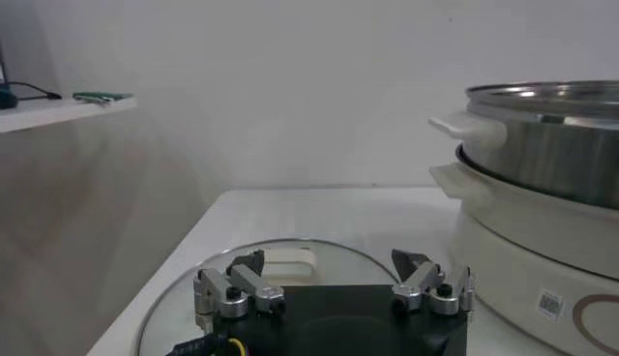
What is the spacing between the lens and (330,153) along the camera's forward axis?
67.1 centimetres

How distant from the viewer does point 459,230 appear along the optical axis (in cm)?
37.1

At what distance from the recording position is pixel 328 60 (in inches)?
23.96

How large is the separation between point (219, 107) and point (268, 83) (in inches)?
4.55

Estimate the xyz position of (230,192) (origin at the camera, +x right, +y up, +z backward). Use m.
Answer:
(-0.178, -0.024, -0.690)

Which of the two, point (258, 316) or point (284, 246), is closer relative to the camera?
point (258, 316)

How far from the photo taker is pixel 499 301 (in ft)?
1.012

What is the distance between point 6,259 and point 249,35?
2.832ft

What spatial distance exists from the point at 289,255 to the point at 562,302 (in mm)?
239

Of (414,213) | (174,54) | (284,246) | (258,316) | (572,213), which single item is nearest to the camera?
(258,316)

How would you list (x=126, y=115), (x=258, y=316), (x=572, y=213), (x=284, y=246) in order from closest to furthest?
(x=258, y=316)
(x=572, y=213)
(x=284, y=246)
(x=126, y=115)

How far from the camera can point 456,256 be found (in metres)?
0.377

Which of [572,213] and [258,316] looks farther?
[572,213]

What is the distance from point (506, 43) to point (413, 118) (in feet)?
0.682

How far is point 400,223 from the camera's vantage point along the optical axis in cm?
52.5

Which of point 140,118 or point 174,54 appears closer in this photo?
point 174,54

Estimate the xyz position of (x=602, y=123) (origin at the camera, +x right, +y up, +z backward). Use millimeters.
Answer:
(194, 39, -211)

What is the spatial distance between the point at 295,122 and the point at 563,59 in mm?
513

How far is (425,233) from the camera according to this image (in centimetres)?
49.5

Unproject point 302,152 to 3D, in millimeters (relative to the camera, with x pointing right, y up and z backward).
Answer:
(-22, 61, -674)

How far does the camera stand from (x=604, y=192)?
218mm

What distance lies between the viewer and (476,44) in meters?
0.581

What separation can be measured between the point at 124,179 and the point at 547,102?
2.569 ft
